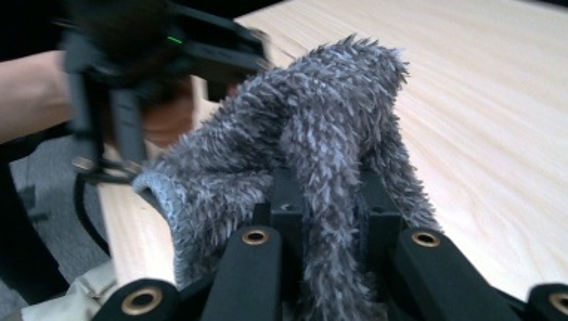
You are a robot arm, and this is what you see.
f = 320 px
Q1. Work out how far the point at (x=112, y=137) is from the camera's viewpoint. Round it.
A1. around 0.17 metres

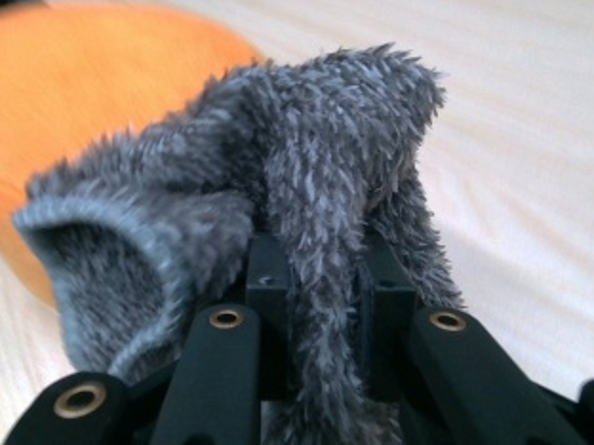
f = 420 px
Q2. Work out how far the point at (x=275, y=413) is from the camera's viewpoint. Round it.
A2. around 0.08 metres

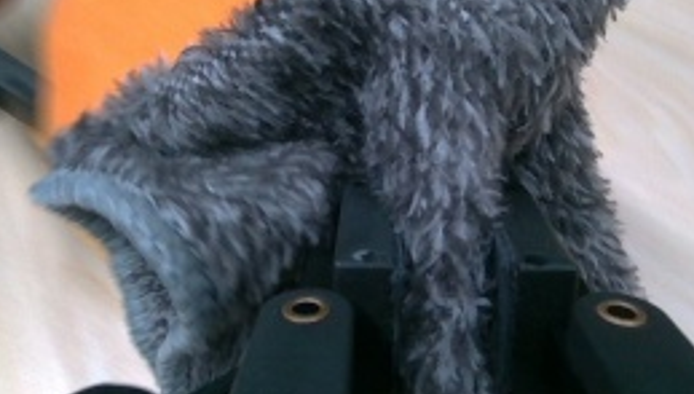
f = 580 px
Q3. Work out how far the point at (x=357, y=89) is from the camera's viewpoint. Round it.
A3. around 0.09 metres

